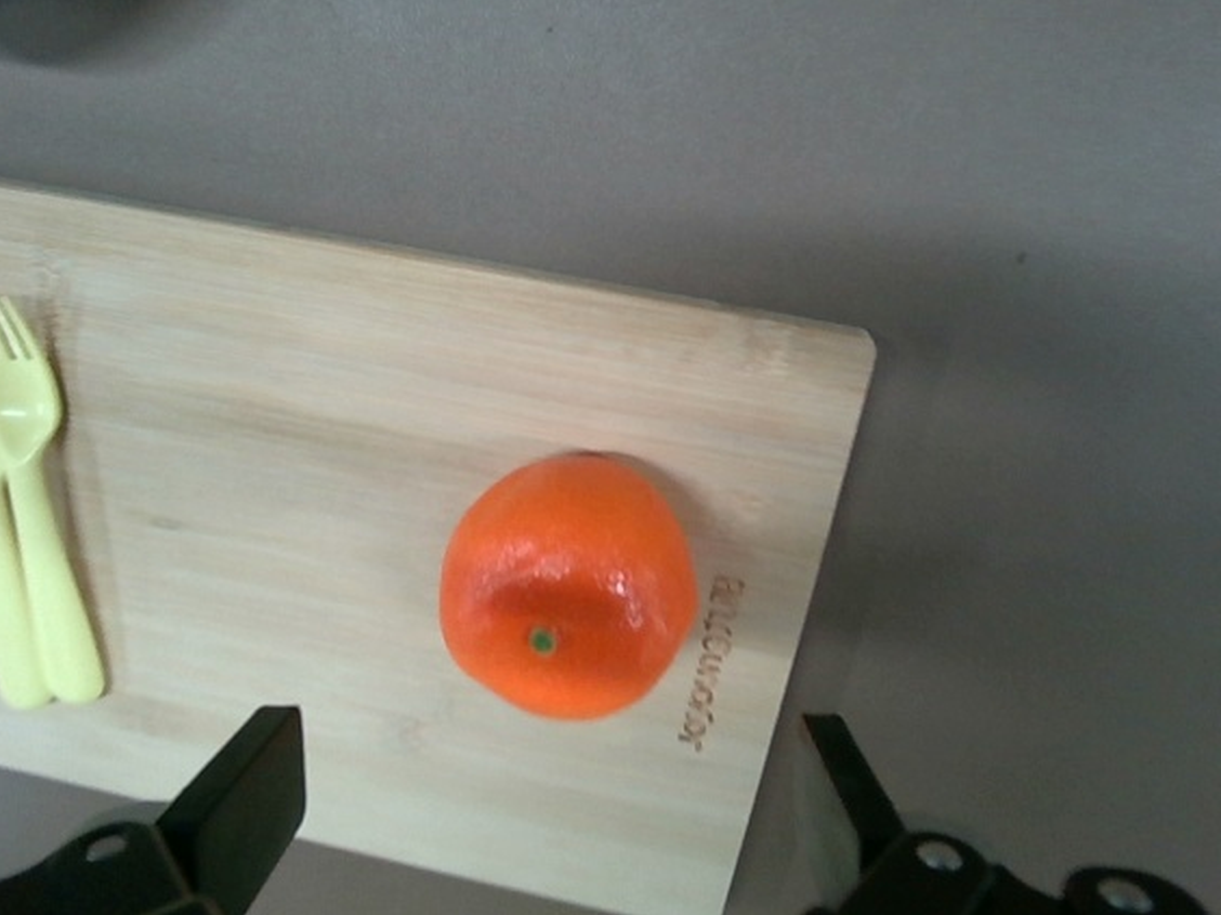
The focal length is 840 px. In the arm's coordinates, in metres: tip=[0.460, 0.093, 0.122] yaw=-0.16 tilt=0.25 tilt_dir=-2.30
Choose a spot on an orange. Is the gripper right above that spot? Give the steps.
Orange: pixel (566, 587)
Going straight down, the gripper lands at: (596, 605)
Error right in the picture ≈ -0.009 m
Error up in the picture ≈ 0.005 m
Picture right, in the arm's axes = (cos(yaw), sin(yaw)) = (cos(-0.16), sin(-0.16)) = (0.987, -0.159)
Picture up, in the arm's axes = (-sin(yaw), cos(yaw)) = (0.159, 0.987)
Move = error right * picture right + error up * picture up = -0.009 * (0.987, -0.159) + 0.005 * (0.159, 0.987) = (-0.008, 0.006) m
New position = tip + move = (0.460, 0.093) + (-0.008, 0.006) = (0.452, 0.099) m
Distance to move = sqrt((-0.008)^2 + 0.006^2) = 0.010 m
Lined up (within 0.02 m)? 0.010 < 0.02, so yes
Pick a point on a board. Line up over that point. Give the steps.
Board: pixel (336, 435)
Going straight down, the gripper lands at: (596, 605)
Error right in the picture ≈ -0.093 m
Error up in the picture ≈ 0.031 m
Picture right, in the arm's axes = (cos(yaw), sin(yaw)) = (cos(-0.16), sin(-0.16)) = (0.987, -0.159)
Picture up, in the arm's axes = (-sin(yaw), cos(yaw)) = (0.159, 0.987)
Move = error right * picture right + error up * picture up = -0.093 * (0.987, -0.159) + 0.031 * (0.159, 0.987) = (-0.087, 0.045) m
New position = tip + move = (0.460, 0.093) + (-0.087, 0.045) = (0.373, 0.138) m
Distance to move = sqrt((-0.087)^2 + 0.045^2) = 0.098 m
Already lined up (within 0.02 m)? 0.098 >= 0.02, so no
